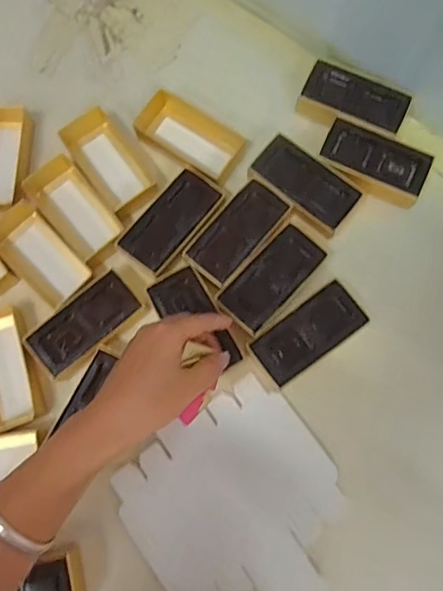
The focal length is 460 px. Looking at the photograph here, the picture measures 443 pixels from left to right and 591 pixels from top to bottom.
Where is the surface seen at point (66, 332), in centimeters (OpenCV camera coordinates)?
(-15.6, 3.7, 46.5)

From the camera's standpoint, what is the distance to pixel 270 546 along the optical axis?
0.43 metres

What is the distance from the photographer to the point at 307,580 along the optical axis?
42.4 cm

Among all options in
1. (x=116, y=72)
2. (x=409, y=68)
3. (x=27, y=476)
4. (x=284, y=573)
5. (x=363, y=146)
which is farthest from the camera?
(x=409, y=68)

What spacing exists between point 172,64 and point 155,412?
1.394 feet

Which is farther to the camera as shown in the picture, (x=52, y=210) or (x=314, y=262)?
(x=52, y=210)

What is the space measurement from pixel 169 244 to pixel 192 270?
0.144 ft

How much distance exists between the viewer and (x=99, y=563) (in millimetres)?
443

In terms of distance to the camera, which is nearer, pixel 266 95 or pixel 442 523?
pixel 442 523

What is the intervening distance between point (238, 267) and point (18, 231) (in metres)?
0.24

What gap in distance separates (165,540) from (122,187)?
1.194ft

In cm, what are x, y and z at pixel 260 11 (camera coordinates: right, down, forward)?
(4.8, -34.5, 56.2)

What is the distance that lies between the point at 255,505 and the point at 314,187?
32.3 cm

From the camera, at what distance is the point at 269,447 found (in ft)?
1.48

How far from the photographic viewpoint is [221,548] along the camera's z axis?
0.44 m

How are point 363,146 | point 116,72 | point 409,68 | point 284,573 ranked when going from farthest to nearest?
point 409,68, point 116,72, point 363,146, point 284,573

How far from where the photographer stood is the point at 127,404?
0.32 meters

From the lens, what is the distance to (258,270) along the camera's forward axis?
46.9cm

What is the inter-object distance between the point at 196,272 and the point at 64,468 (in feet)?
0.75

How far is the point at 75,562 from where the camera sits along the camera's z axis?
0.42m

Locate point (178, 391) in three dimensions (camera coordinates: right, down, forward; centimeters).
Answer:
(-3.1, 6.9, 33.4)

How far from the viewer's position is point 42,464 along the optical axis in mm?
304

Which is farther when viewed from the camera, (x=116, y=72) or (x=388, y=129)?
(x=116, y=72)
